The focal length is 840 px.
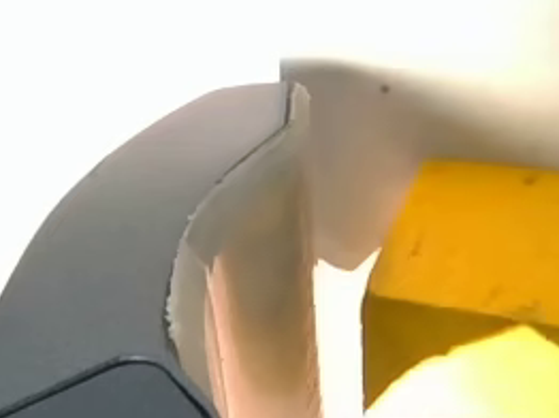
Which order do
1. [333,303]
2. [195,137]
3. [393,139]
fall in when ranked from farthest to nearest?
[333,303] → [393,139] → [195,137]

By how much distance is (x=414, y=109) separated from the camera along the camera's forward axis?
139 mm

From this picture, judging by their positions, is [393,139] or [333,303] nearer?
[393,139]

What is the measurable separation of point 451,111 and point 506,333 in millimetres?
42

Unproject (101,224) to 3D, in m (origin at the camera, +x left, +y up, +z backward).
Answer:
(0.019, -0.002, -0.091)

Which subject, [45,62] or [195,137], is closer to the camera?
[195,137]

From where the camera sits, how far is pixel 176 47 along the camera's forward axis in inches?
5.93

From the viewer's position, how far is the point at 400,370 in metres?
0.12

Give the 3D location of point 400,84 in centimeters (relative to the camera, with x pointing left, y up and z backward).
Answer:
(-2.0, 2.1, -13.8)

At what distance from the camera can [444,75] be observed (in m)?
0.13

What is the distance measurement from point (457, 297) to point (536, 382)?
0.02 meters

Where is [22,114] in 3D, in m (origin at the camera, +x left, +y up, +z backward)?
(0.053, 0.020, -0.174)

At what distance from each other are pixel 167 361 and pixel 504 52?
7.9 centimetres

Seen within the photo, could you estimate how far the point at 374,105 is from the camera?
0.465 ft

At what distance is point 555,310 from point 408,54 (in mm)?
48

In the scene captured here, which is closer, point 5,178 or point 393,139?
point 393,139

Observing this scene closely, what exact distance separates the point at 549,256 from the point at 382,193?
0.04 meters

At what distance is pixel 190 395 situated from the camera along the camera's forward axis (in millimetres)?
72

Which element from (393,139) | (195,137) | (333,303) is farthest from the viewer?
(333,303)

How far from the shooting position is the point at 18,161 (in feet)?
0.60

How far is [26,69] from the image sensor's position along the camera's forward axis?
6.56 inches

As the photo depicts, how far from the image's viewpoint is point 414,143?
5.62 inches

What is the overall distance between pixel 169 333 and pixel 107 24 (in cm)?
9.1
